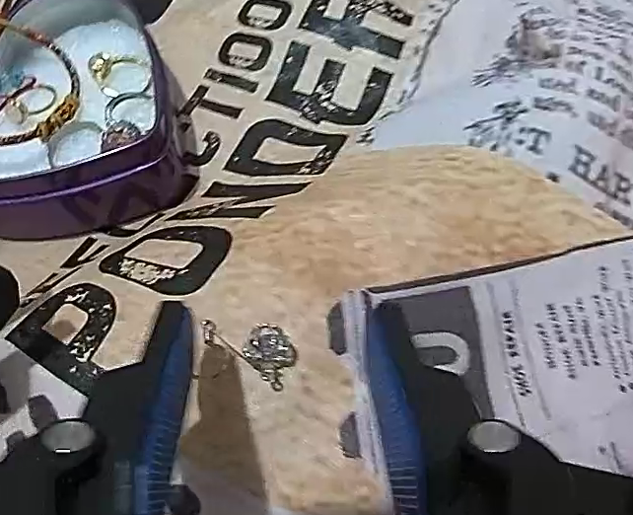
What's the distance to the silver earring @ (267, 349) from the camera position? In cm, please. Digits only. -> 14.3
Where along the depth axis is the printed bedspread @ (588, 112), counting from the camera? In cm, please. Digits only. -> 17.6
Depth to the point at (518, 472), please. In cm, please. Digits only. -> 7.6
